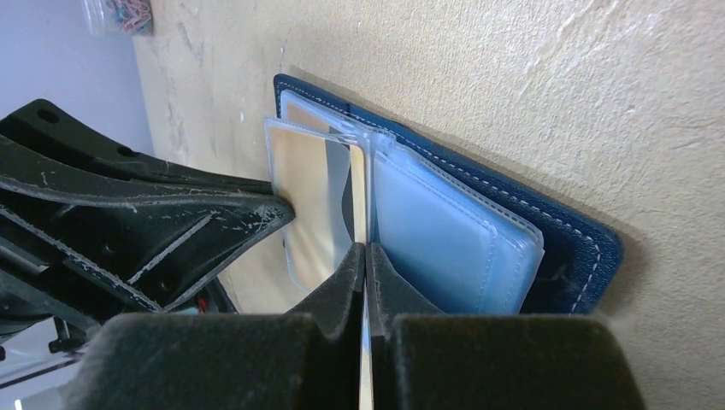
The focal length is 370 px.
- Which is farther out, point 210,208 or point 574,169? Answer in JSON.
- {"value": "point 210,208"}
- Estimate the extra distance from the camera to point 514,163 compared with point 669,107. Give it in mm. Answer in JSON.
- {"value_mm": 28}
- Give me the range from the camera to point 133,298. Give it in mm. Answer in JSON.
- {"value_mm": 172}
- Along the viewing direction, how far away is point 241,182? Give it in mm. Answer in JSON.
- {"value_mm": 178}
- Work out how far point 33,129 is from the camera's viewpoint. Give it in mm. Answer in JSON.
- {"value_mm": 153}
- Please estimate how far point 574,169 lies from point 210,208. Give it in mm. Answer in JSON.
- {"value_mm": 143}
